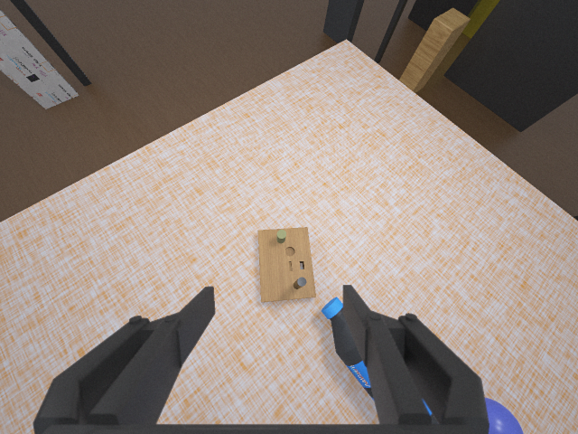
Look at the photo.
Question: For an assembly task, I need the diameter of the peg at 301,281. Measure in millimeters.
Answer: Roughly 11 mm.

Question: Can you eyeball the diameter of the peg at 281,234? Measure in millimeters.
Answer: Roughly 14 mm.

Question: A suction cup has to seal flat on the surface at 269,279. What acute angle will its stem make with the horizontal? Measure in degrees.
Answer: Roughly 90 deg.

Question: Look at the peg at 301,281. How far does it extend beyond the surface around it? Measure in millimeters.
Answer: Roughly 60 mm.

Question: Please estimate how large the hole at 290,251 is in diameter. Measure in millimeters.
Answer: Roughly 15 mm.

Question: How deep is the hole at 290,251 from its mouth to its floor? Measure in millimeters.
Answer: Roughly 7 mm.

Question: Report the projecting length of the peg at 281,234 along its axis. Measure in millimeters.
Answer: Roughly 29 mm.

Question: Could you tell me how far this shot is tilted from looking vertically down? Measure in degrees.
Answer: Roughly 21 deg.

